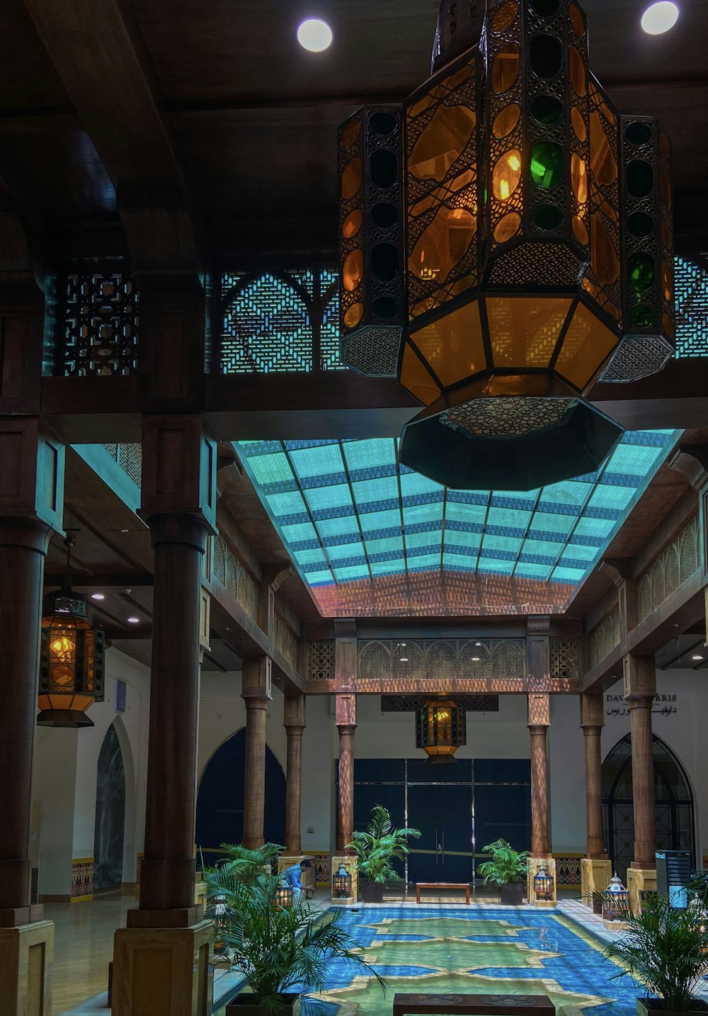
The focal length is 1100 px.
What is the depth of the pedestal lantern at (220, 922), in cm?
719.1
